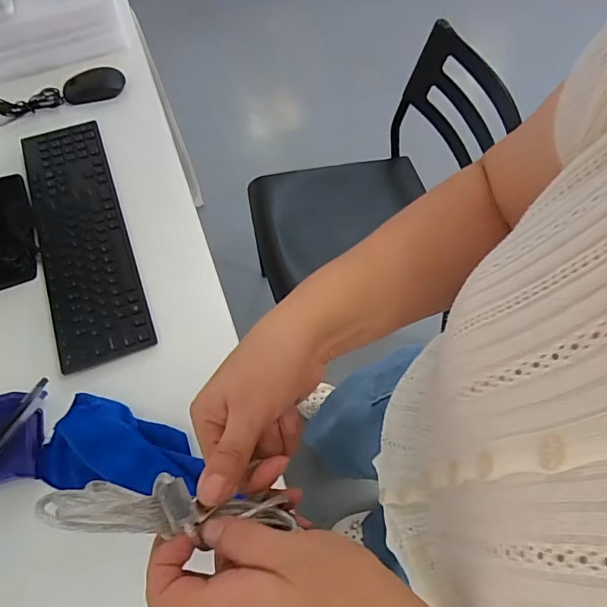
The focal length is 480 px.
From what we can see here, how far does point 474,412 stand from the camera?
23.6 cm

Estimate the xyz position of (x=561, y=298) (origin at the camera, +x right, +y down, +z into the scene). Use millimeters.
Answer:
(106, -2, 198)

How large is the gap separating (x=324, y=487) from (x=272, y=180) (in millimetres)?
786

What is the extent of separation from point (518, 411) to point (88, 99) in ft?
2.822

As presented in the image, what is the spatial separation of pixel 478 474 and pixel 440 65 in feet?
2.954

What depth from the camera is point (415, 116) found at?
102.6 cm

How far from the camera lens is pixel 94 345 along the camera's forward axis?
626 millimetres

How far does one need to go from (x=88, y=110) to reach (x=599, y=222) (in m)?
0.863

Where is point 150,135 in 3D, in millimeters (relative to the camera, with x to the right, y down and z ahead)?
(-291, -319, 914)

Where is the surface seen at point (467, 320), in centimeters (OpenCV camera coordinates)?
(8.5, 0.9, 25.0)

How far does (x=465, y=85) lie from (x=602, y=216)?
2.775ft

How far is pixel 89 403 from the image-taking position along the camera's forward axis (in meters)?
0.573

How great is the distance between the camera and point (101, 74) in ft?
2.718

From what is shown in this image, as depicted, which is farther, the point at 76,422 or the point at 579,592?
the point at 76,422

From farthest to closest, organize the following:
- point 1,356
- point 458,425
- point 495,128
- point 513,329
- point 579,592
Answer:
point 495,128 → point 1,356 → point 458,425 → point 513,329 → point 579,592

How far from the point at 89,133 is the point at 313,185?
517 mm

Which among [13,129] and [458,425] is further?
[13,129]

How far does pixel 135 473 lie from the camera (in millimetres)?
548

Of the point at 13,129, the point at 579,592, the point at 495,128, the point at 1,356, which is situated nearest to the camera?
the point at 579,592

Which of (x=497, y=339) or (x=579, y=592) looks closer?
(x=579, y=592)

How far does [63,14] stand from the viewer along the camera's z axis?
0.801 m

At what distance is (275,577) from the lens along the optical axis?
22.6 centimetres

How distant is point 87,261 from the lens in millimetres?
686
